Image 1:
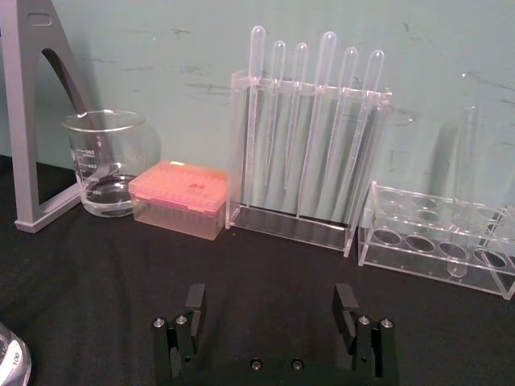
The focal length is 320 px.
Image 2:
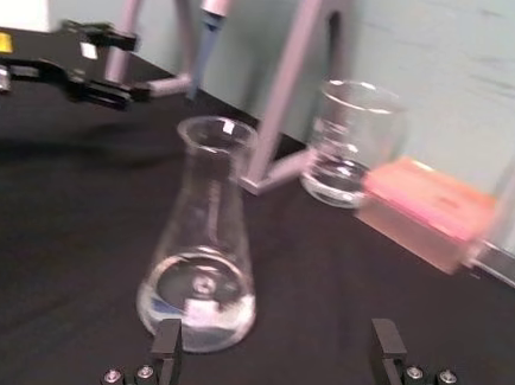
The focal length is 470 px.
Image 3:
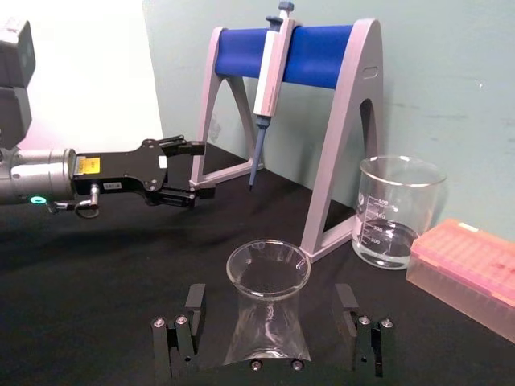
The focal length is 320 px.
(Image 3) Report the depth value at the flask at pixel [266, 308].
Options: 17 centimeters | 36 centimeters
17 centimeters
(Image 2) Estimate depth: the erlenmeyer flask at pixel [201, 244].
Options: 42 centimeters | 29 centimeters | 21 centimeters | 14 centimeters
29 centimeters
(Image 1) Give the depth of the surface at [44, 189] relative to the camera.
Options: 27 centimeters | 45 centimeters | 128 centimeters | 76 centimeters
45 centimeters
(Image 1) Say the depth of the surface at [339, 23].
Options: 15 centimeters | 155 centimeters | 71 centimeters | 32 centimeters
32 centimeters
